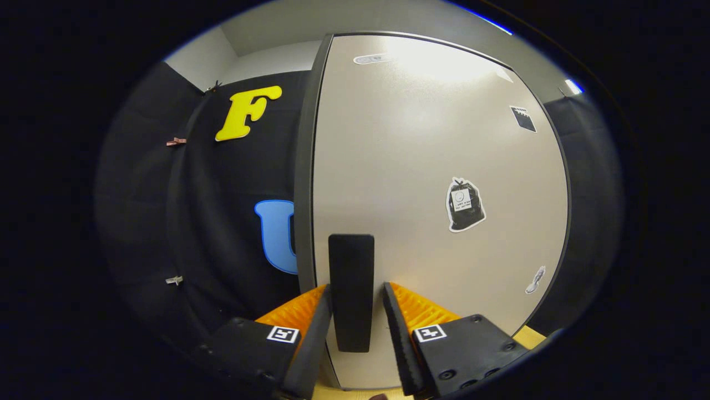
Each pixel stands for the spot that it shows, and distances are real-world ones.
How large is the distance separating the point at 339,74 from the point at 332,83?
0.021m

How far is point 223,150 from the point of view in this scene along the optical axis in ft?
1.787

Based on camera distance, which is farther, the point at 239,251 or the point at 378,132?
the point at 239,251

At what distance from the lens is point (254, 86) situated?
21.80 inches

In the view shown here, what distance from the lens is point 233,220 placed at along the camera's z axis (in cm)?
56.0

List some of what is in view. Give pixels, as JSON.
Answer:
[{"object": "shoe cabinet door", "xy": [438, 166]}]

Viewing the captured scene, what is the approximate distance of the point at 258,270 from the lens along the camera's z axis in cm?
56.7

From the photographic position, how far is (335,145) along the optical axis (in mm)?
148

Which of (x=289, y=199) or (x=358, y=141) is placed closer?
(x=358, y=141)

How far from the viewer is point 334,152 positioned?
14.8cm

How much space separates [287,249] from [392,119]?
586 mm

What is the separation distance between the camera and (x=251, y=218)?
579 mm

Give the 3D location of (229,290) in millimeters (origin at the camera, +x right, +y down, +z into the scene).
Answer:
(-524, 385, 521)

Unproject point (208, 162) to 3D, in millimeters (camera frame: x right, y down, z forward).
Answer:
(-612, -208, 528)

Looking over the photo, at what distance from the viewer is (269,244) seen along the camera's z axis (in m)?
0.580

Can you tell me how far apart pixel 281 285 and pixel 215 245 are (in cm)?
31.6

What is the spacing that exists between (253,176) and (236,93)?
1.757ft
